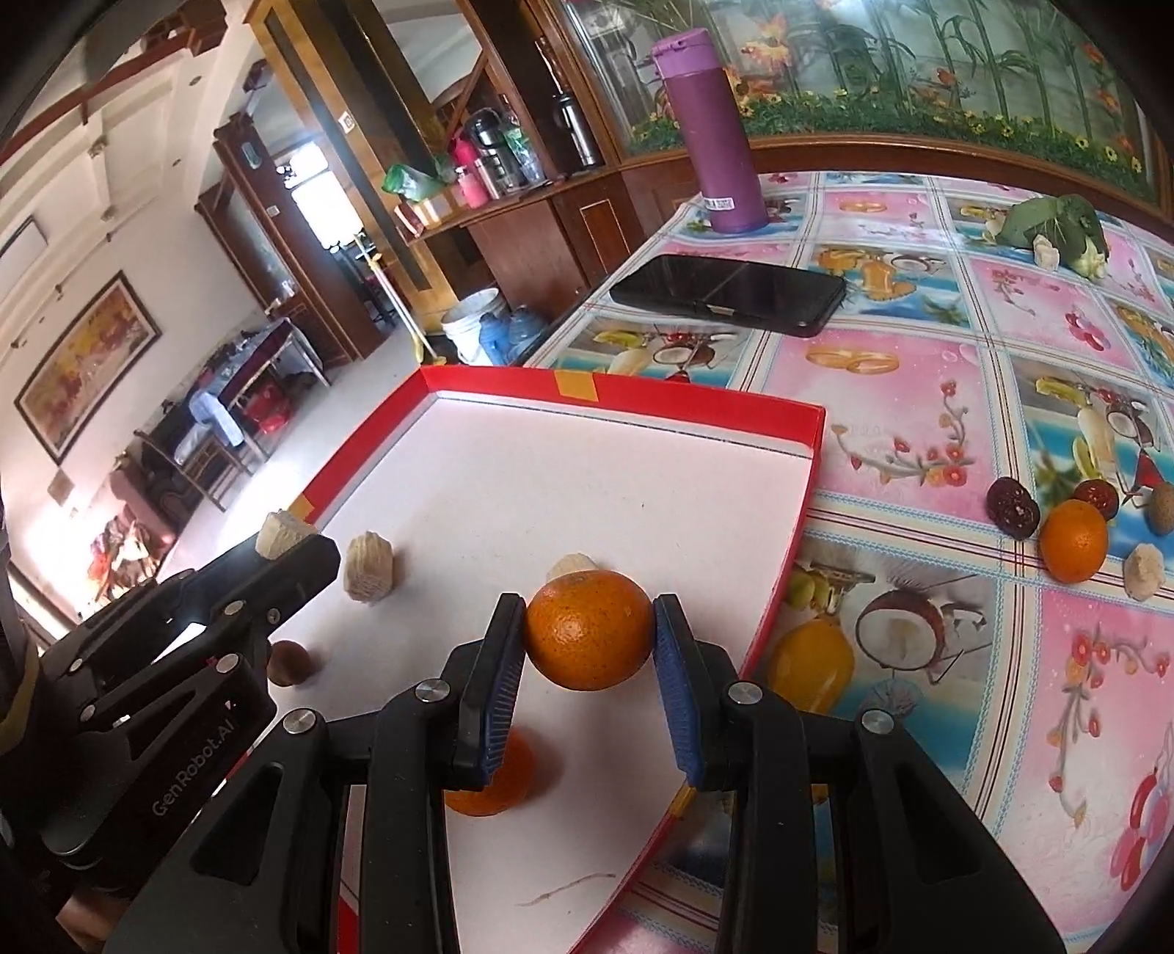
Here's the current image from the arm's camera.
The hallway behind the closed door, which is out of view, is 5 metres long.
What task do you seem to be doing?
Sorting food items using a shallow tray
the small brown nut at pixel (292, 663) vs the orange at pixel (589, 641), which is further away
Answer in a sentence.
I'd go with the small brown nut.
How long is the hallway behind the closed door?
5 metres
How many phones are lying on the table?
One phone
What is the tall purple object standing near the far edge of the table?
It is a purple bottle with a lid.
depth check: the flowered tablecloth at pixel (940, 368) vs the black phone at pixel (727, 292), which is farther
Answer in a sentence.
My answer is the black phone.
